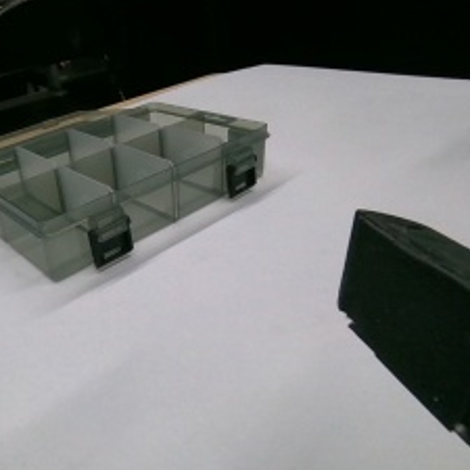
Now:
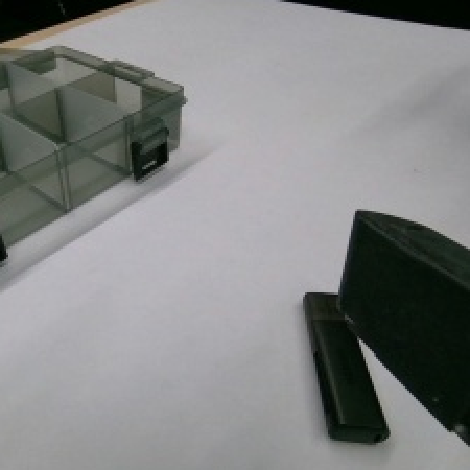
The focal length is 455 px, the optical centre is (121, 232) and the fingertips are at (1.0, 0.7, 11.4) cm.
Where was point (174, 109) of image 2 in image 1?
[259, 141]
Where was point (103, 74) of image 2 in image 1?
[193, 120]
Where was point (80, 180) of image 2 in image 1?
[184, 197]
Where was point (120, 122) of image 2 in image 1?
[217, 148]
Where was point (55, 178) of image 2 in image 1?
[168, 189]
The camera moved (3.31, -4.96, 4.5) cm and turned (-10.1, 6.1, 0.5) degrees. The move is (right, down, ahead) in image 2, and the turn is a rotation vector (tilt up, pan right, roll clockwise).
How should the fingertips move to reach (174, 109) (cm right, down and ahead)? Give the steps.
Same point in image 1: (259, 141)
Lens distortion: small
Corrected for the turn = (259, 141) rotated by (10.1, -6.1, -0.5) degrees = (212, 56)
Disparity in y = 56 - 109 = -53 px
Pixels from centre = 56 - 232 = -176 px
Depth = (focal length · move down - pixels from centre · move ahead) / disparity = (455 · (-4.96) - (-176) · 4.5) / (-53) = (-2256.8 - (-792)) / (-53) = -1464.8 / (-53) = 27.6 cm
Right of the camera = (x - centre x) · depth / focal length = (174 - 121) · 27.6 / 455 = 3.2 cm
Down from the camera = (y - centre y) · depth / focal length = (109 - 232) · 27.6 / 455 = -7.5 cm
From the fingertips = (right, down, depth) - fingertips = (3.2, -7.5, 27.6) - (1.0, 0.7, 11.4) = (2.2, -8.2, 16.2) cm
Between the fingers? no
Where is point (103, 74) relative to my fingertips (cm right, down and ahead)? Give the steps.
Same point in image 1: (193, 120)
Lens distortion: small
Corrected for the turn = (193, 120) rotated by (10.1, -6.1, -0.5) degrees = (145, 31)
Disparity in y = 31 - 74 = -43 px
Pixels from centre = 31 - 232 = -201 px
Depth = (focal length · move down - pixels from centre · move ahead) / disparity = (455 · (-4.96) - (-201) · 4.5) / (-43) = (-2256.8 - (-904.5)) / (-43) = -1352.3 / (-43) = 31.4 cm
Right of the camera = (x - centre x) · depth / focal length = (103 - 121) · 31.4 / 455 = -1.2 cm
Down from the camera = (y - centre y) · depth / focal length = (74 - 232) · 31.4 / 455 = -10.9 cm
From the fingertips = (right, down, depth) - fingertips = (-1.2, -10.9, 31.4) - (1.0, 0.7, 11.4) = (-2.2, -11.6, 20.0) cm
Between the fingers? no
